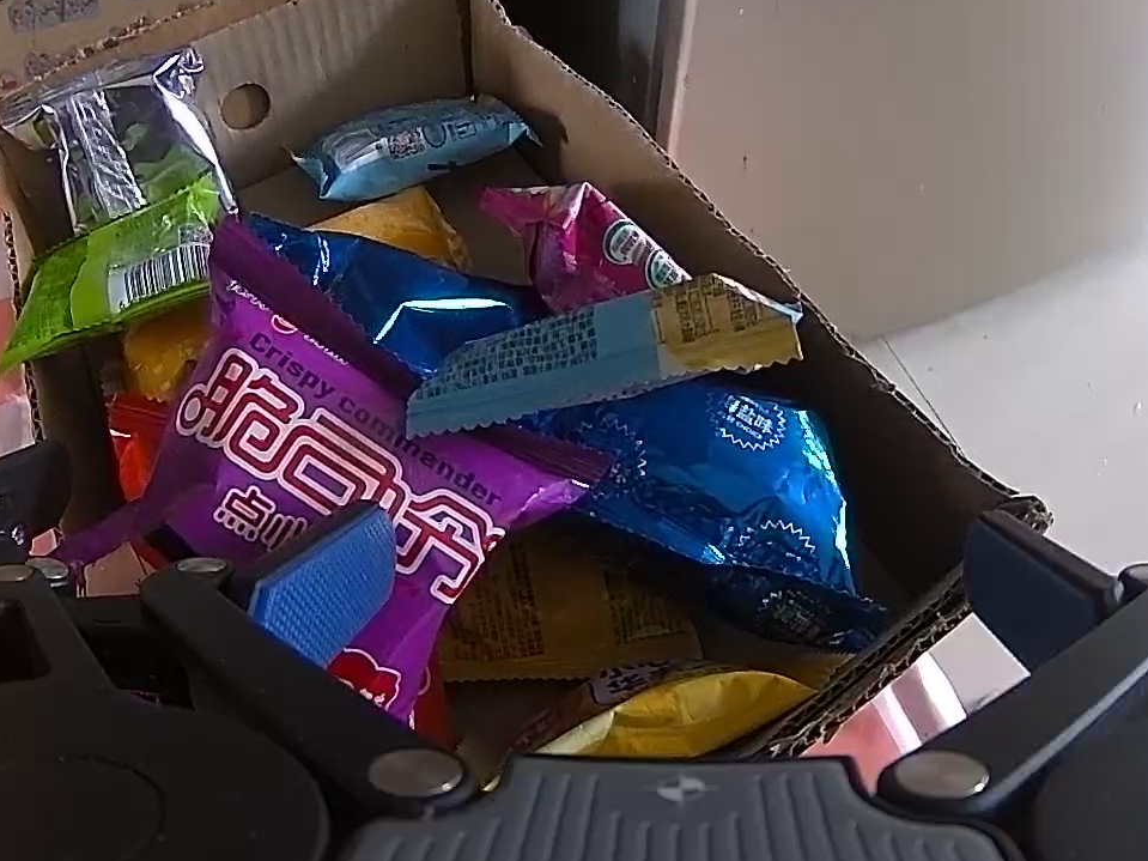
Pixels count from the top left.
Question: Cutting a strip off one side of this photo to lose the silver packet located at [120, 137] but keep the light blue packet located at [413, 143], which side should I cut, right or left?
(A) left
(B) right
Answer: A

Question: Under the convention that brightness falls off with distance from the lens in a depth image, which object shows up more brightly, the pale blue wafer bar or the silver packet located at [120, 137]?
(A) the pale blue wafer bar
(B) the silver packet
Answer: A

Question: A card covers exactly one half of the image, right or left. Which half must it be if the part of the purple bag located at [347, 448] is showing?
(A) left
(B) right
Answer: B

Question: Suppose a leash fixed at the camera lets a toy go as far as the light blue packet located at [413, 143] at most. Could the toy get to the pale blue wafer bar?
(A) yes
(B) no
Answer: A

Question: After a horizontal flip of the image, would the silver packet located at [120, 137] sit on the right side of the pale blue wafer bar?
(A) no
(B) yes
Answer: B

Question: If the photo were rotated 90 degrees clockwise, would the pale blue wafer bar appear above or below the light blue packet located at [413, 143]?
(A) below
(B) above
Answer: A

